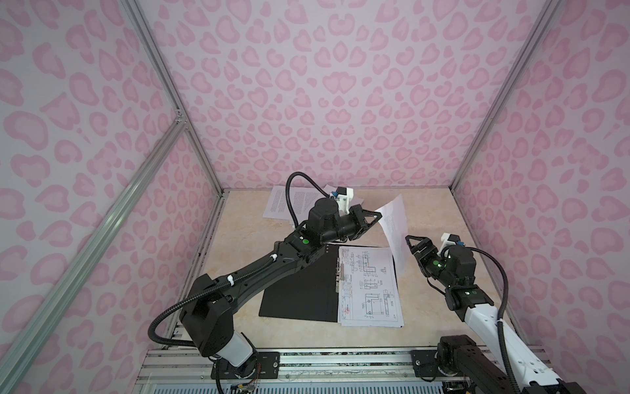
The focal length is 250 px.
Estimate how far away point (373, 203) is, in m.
1.173
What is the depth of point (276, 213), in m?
1.139
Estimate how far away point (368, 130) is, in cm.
102.8
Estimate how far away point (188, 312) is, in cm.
45.4
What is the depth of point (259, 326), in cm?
83.0
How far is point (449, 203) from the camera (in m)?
1.179
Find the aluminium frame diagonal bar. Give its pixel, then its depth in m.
(179, 124), 0.906 m
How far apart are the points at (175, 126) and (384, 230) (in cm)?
82.8
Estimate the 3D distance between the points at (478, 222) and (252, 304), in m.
1.009
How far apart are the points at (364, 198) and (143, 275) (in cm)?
90.1
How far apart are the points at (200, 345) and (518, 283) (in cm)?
101.3
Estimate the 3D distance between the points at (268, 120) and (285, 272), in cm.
68.6
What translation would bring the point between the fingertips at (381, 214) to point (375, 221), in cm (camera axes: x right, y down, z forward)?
-2.0, 1.7, -2.3
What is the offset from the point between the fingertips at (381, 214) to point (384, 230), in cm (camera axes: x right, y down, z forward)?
0.9, 4.5, -0.6
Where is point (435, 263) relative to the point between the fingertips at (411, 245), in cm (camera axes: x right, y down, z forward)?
2.9, 3.5, -11.9
